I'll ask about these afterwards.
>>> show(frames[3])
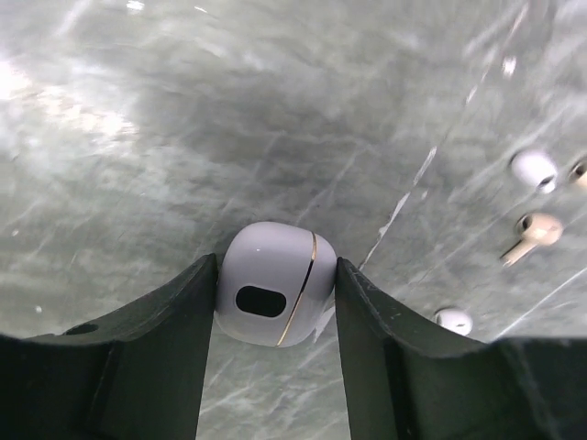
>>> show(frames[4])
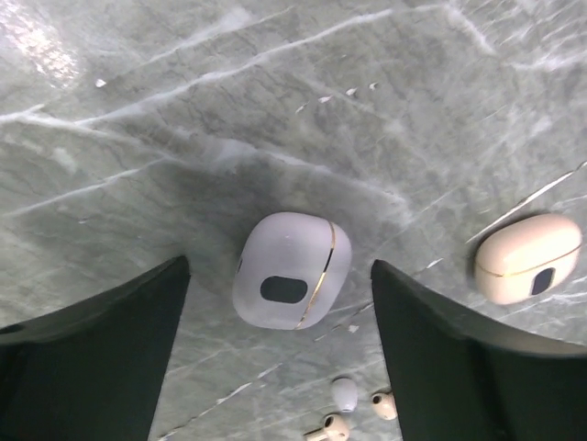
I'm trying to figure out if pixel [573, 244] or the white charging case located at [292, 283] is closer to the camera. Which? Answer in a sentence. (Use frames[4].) The white charging case located at [292, 283] is closest.
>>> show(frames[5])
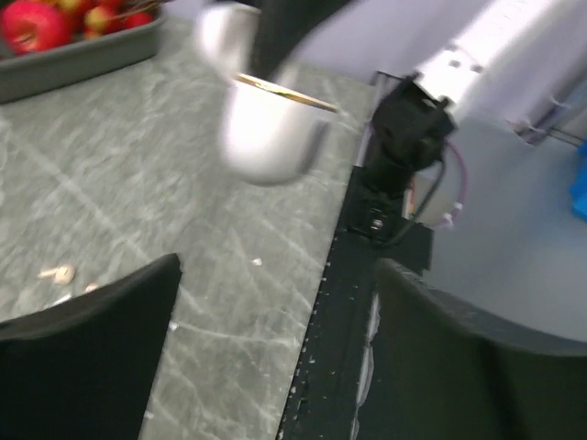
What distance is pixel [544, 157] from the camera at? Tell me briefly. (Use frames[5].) 24.6 inches.
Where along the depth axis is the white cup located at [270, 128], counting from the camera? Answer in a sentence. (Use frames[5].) It's 3.8 inches away.
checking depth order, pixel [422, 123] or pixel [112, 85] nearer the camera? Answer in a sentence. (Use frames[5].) The nearer one is pixel [422, 123].
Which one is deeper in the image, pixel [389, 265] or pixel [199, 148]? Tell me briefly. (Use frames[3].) Looks like pixel [389, 265].
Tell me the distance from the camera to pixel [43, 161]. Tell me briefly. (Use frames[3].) 4.9 inches, roughly.
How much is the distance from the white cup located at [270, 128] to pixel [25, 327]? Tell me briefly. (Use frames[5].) ~2.9 inches
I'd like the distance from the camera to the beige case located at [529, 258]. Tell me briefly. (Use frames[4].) Estimated at 6.8 inches.
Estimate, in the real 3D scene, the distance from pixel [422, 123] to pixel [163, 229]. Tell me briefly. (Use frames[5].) ~11.9 inches
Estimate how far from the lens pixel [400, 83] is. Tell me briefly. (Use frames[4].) Looks like 5.4 inches.
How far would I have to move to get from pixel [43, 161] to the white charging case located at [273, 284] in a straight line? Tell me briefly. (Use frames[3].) Roughly 3.6 inches in a straight line.
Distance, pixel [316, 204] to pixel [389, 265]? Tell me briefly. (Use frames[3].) Around 2.1 inches.
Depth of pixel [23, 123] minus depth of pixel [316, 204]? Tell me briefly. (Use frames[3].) -1.4 inches, approximately.
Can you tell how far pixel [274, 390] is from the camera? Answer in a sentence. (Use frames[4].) That's 8.2 inches.
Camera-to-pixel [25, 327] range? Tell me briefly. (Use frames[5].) 3.1 inches or so.
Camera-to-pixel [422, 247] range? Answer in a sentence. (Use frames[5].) Its depth is about 17.8 inches.
